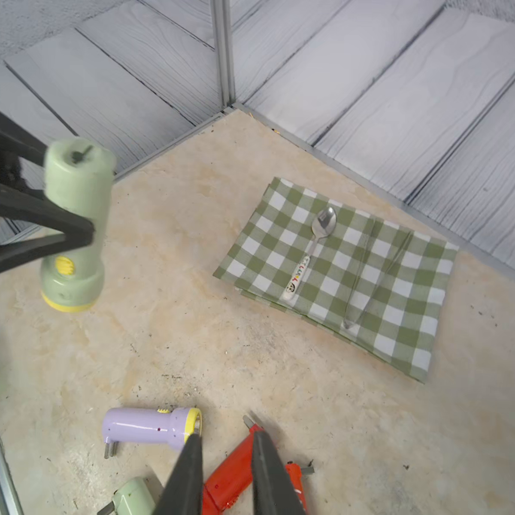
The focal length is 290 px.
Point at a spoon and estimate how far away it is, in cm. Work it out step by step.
Position in the image: (324, 222)
Endpoints: (281, 296), (333, 208)
Apparent size = √((333 - 281)² + (296 - 208)²) = 102 px
True size ≈ 16.5 cm
Distance from the camera = focal length · true size / apparent size = 290 · 16.5 / 102 = 46.9 cm
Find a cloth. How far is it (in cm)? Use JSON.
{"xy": [378, 258], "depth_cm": 45.2}
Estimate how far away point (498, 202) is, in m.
0.420
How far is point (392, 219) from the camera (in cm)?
49.4
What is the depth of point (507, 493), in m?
0.313
